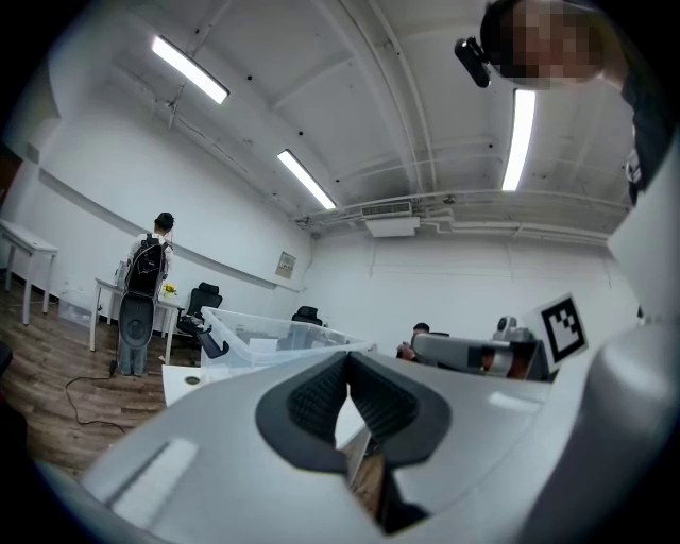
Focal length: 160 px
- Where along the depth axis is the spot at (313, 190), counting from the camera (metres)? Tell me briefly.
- 2.31m.
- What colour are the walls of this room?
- The walls are white.
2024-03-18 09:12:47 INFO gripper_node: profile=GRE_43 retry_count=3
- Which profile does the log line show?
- The log line shows the profile GRE_43.
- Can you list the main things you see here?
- I can see a gripper's jaws, a clear plastic bin, white tables, black office chairs, a few people, a black-and-white square tag, and ceiling lights.
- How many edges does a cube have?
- A cube has 12 edges.
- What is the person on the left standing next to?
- A white table
